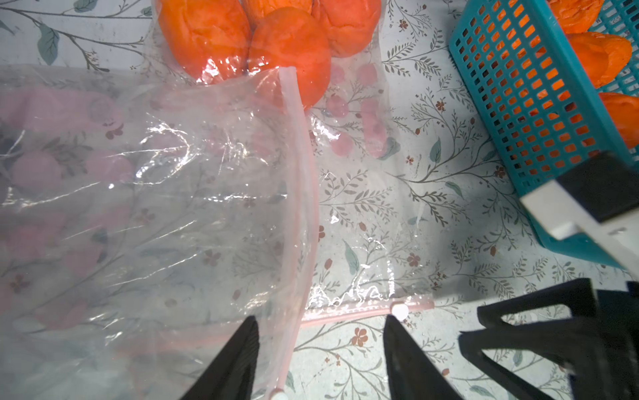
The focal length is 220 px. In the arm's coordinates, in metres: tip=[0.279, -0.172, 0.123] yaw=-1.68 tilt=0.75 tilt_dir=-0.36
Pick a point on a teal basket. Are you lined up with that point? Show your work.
Teal basket: pixel (531, 89)
Spot straight below the gripper: (291, 293)
Error right in the picture ≈ 0.222 m
Error up in the picture ≈ 0.179 m
Picture right, in the arm's axes = (cos(yaw), sin(yaw)) = (cos(-1.68), sin(-1.68)) = (-0.109, -0.994)
Picture up, in the arm's axes = (-sin(yaw), cos(yaw)) = (0.994, -0.109)
Move = error right × picture right + error up × picture up = 0.222 × (-0.109, -0.994) + 0.179 × (0.994, -0.109) = (0.154, -0.240) m
Goal = tip + move = (0.279, -0.172) + (0.154, -0.240) = (0.433, -0.412) m
Distance to move = √(0.154² + (-0.240)²) = 0.285 m
Lined up (within 0.02 m)? 0.285 ≥ 0.02, so no
